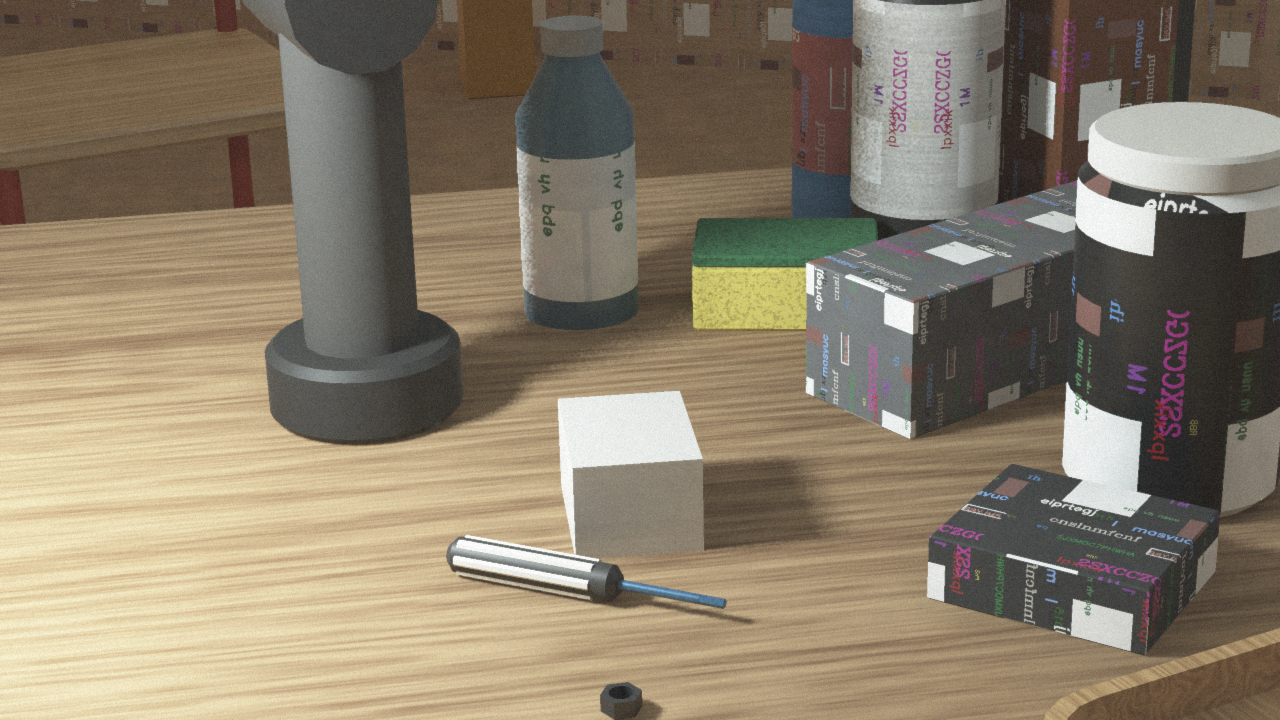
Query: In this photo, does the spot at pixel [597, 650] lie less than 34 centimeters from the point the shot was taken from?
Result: No
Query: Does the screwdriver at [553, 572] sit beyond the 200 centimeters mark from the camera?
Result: No
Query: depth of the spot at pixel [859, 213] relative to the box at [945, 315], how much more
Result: 18.3 centimeters
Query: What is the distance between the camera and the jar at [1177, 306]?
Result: 85.5 centimeters
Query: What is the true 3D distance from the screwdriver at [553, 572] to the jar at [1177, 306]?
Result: 26.0 centimeters
